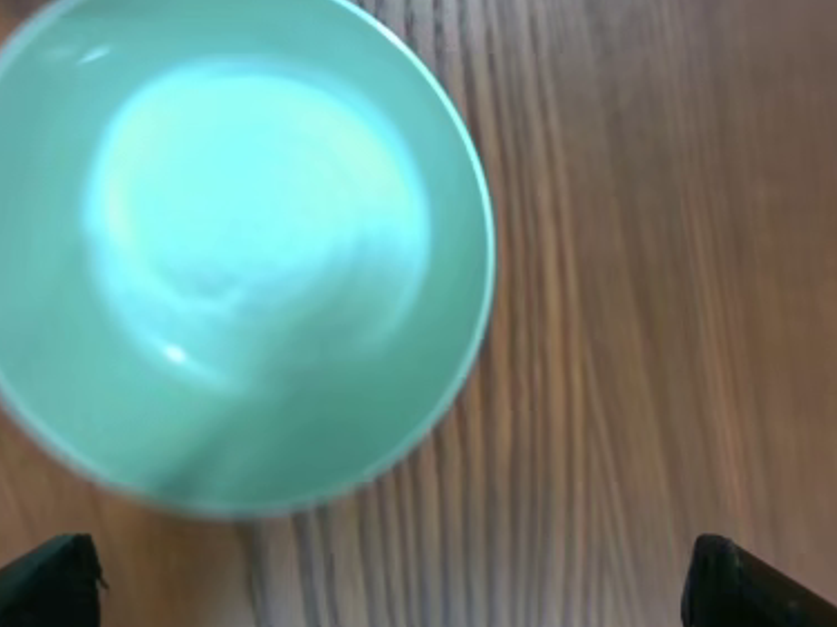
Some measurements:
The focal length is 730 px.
Q: Need the left-right offset of the green bowl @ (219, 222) wrt the fingertips. Report lengths in cm.
A: Left: 4.9 cm
Q: vertical gripper-frame offset to the green bowl (cm)?
A: Up: 0.6 cm
Q: Tell me the distance from the viewpoint to the green bowl. Report lengths in cm.
A: About 20.2 cm
